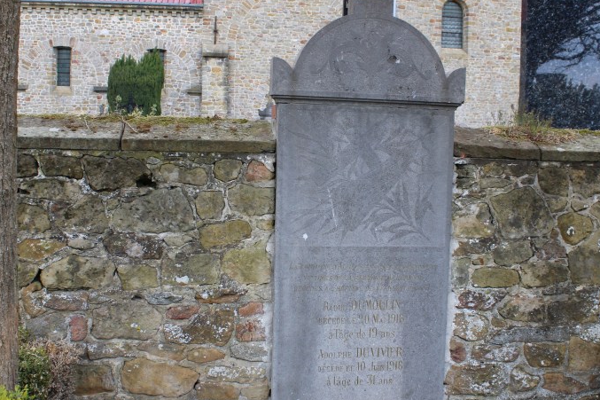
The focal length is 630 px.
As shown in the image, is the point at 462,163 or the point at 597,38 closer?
the point at 462,163

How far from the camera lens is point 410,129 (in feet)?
13.0

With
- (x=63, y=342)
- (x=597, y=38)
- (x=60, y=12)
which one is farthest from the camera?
(x=60, y=12)

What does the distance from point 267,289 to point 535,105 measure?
10.2 feet

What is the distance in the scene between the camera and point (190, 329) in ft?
12.9

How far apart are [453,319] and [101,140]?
2519mm

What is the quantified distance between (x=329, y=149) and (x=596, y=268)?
203 cm

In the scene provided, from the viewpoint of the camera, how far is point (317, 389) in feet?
13.1

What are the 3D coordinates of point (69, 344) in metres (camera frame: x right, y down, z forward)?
(-1.42, 0.89, 3.85)

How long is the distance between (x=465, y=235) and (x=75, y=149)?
2.52 m

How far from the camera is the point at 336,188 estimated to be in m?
3.92

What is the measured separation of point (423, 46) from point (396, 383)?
2.15 m

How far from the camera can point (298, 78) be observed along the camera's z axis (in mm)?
3825

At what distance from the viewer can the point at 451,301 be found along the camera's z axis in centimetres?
414

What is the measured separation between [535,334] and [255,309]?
75.2 inches

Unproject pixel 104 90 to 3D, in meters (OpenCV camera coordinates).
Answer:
(-6.48, -3.60, 20.92)

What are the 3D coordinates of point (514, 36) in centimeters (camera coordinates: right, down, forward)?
(747, -567, 2206)

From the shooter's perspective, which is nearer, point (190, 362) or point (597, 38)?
point (190, 362)

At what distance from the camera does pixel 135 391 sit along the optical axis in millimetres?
3904

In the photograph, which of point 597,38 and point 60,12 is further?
point 60,12

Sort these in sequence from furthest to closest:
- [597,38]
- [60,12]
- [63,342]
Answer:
[60,12] > [597,38] > [63,342]

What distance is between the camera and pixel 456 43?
74.2ft

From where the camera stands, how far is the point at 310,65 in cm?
384
